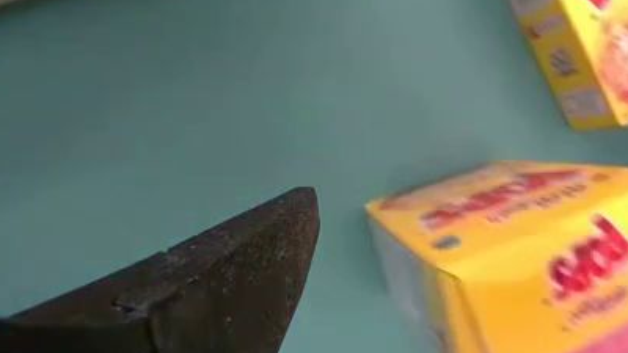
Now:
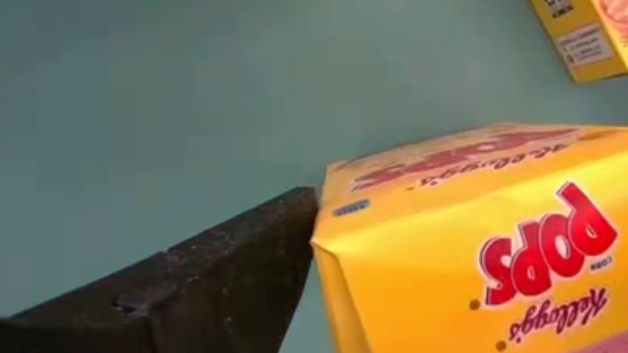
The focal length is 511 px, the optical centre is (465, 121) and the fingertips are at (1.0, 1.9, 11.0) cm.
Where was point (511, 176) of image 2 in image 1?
[558, 213]
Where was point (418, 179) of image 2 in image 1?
[483, 218]
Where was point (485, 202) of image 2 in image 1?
[547, 233]
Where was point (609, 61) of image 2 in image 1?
[604, 116]
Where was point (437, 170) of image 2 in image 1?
[492, 209]
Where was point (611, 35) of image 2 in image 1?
[608, 96]
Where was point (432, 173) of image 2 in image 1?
[491, 212]
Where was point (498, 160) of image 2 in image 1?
[539, 200]
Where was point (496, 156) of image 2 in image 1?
[535, 196]
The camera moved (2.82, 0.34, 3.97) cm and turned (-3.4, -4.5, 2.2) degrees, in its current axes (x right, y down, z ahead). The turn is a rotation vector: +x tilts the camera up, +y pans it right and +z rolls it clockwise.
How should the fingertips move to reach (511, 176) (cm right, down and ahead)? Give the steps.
Same point in image 1: (558, 213)
Lens distortion: small
Without the rotation = (558, 213) rotated by (3.4, 4.5, -2.2) degrees = (602, 179)
Parallax in x = 602 - 511 = 91 px
Pixels from centre = 602 - 465 = 137 px
Depth = (focal length × move right - pixels from centre × move ahead) / parallax = (511 × 2.82 - 137 × 3.97) / 91 = (1441.02 - 543.89) / 91 = 897.13 / 91 = 9.9 cm
Right of the camera = (x - centre x) × depth / focal length = (511 - 465) × 9.9 / 511 = 0.9 cm
Down from the camera = (y - centre y) × depth / focal length = (176 - 121) × 9.9 / 511 = 1.1 cm
From the fingertips = (right, down, depth) - fingertips = (0.9, 1.1, 9.9) - (1.0, 1.9, 11.0) = (-0.1, -0.8, -1.1) cm
Between the fingers? maybe
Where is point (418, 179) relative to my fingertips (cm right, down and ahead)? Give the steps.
Same point in image 1: (483, 218)
Lens distortion: small
Without the rotation = (483, 218) rotated by (3.4, 4.5, -2.2) degrees = (526, 186)
Parallax in x = 526 - 418 = 108 px
Pixels from centre = 526 - 465 = 61 px
Depth = (focal length × move right - pixels from centre × move ahead) / parallax = (511 × 2.82 - 61 × 3.97) / 108 = (1441.02 - 242.17) / 108 = 1198.85 / 108 = 11.1 cm
Right of the camera = (x - centre x) × depth / focal length = (418 - 465) × 11.1 / 511 = -1.0 cm
Down from the camera = (y - centre y) × depth / focal length = (179 - 121) × 11.1 / 511 = 1.3 cm
From the fingertips = (right, down, depth) - fingertips = (-1.0, 1.3, 11.1) - (1.0, 1.9, 11.0) = (-2.0, -0.6, 0.1) cm
Between the fingers? maybe
